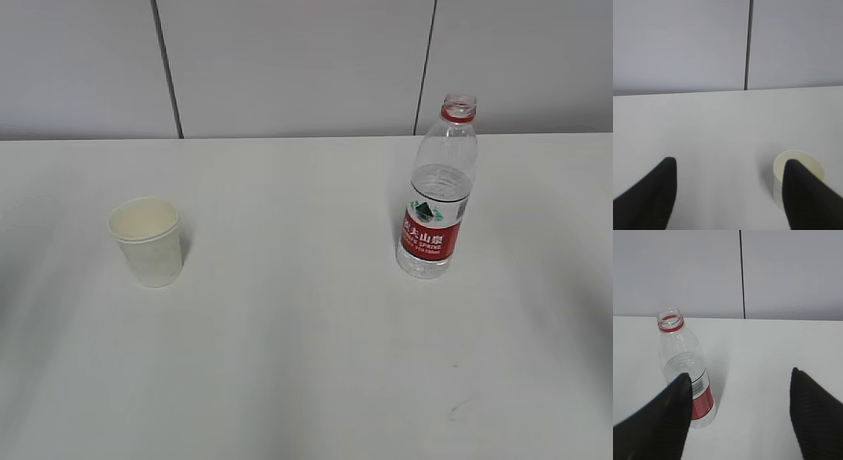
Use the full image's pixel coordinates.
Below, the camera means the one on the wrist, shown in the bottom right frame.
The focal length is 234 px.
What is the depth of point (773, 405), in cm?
43.7
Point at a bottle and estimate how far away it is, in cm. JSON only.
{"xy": [682, 360], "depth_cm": 30.5}
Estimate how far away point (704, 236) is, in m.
0.54
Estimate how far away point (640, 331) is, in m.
0.62
